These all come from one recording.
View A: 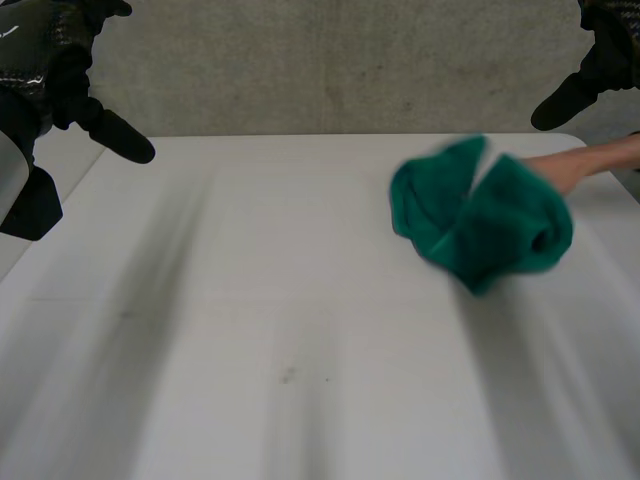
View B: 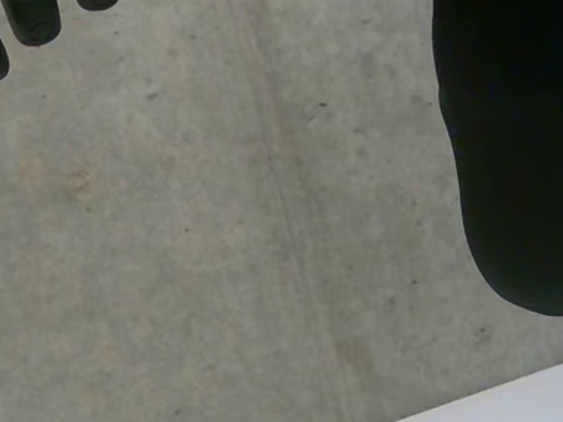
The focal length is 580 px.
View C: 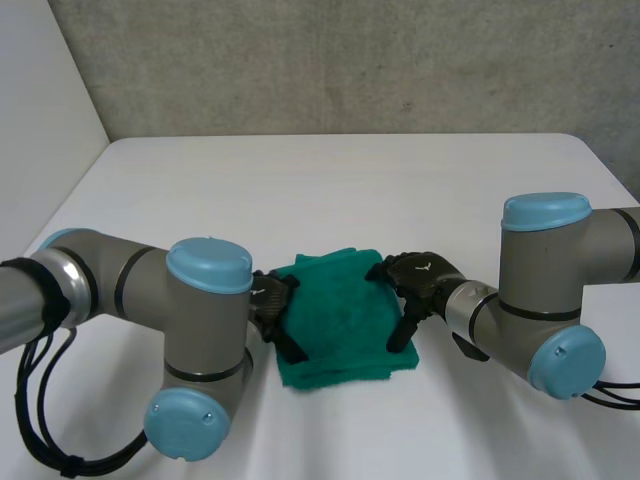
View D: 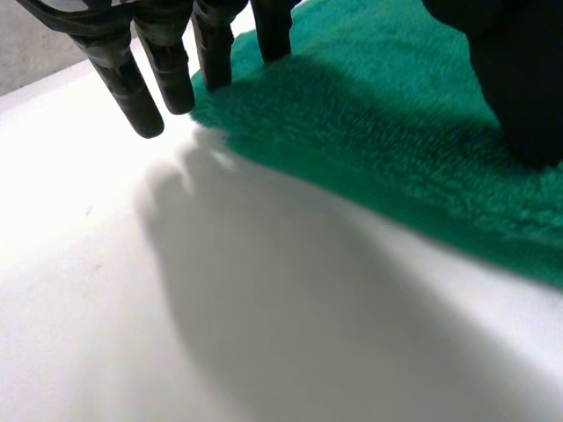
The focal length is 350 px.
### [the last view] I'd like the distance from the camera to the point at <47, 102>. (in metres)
About 0.457 meters

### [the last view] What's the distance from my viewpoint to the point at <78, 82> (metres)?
About 0.485 meters

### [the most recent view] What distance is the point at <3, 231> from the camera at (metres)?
About 0.297 meters

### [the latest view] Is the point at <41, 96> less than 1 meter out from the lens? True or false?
True

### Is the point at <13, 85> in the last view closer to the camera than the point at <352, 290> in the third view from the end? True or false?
True

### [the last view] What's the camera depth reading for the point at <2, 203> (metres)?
About 0.326 meters

